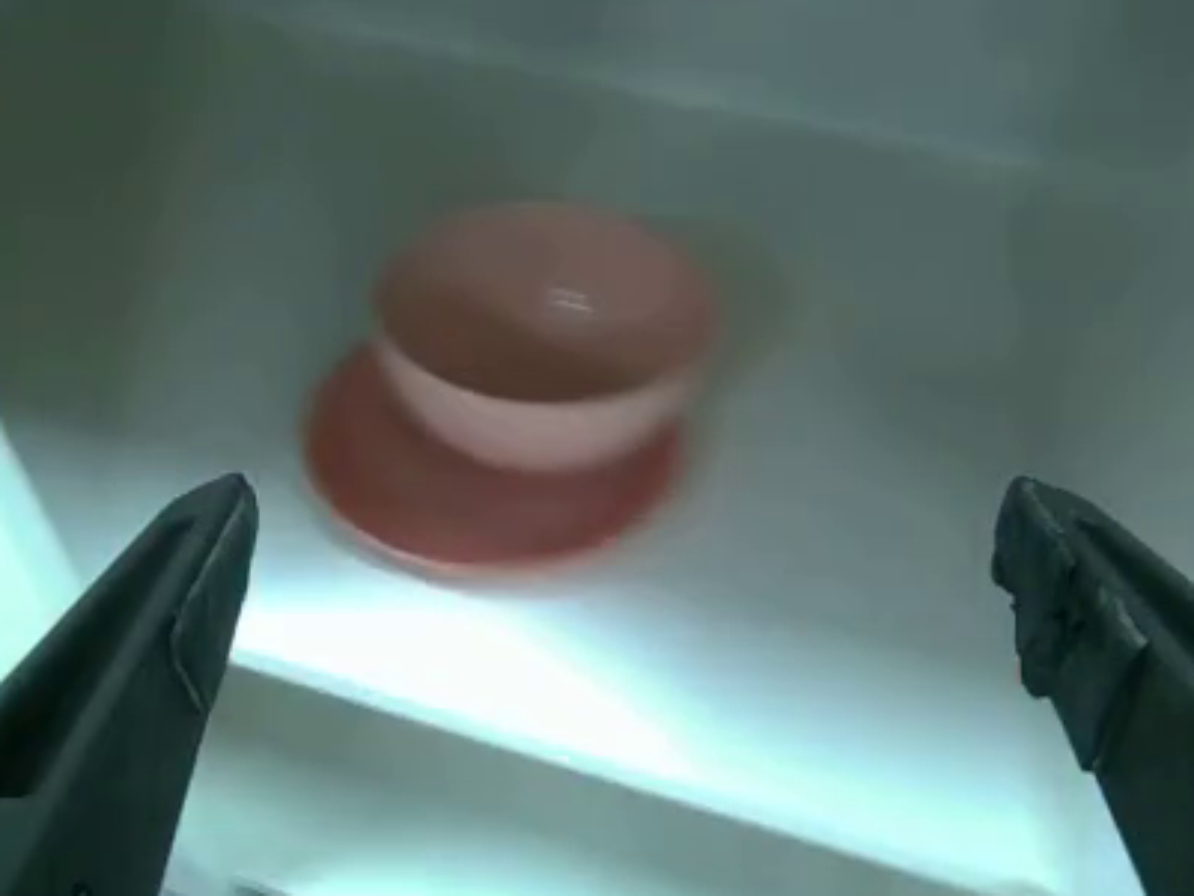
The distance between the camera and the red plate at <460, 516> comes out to 38.3 cm.
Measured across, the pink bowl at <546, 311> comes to 13.5 cm.
